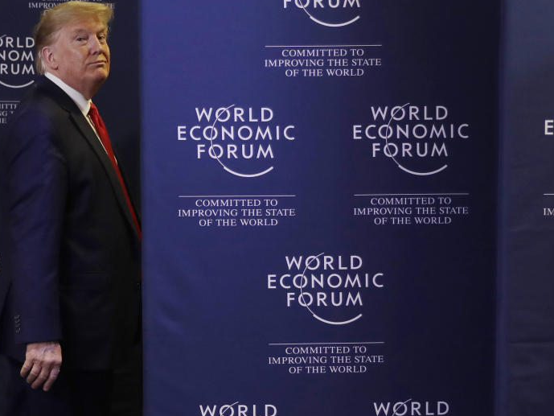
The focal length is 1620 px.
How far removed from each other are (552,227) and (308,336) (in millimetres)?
685

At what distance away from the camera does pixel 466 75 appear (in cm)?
412

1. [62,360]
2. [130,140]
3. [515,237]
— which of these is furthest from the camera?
[130,140]

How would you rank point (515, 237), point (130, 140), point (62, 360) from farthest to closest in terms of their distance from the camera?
point (130, 140) → point (62, 360) → point (515, 237)

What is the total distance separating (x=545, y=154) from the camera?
12.9 ft

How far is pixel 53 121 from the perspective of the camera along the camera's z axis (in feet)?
15.8

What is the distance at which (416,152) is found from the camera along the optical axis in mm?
4164

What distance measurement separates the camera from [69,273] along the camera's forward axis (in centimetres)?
485

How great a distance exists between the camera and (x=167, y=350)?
414 cm

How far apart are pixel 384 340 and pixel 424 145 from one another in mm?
516

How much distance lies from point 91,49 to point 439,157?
1554 mm

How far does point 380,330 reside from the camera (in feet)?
13.8

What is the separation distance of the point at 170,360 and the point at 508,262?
894 mm

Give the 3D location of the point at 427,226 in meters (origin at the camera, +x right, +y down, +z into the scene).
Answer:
(0.39, 0.05, 4.18)

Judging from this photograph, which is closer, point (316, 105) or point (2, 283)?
point (316, 105)

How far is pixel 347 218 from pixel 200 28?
0.61 meters

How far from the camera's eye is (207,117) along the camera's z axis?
407cm

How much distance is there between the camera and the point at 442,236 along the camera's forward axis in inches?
165

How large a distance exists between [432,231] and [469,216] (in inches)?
4.0

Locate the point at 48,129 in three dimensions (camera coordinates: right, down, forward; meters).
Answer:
(-0.67, -0.23, 4.76)

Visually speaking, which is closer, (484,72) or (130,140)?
(484,72)

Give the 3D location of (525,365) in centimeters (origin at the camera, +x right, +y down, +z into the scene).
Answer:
(61, 39, 402)

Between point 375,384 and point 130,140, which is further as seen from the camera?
point 130,140
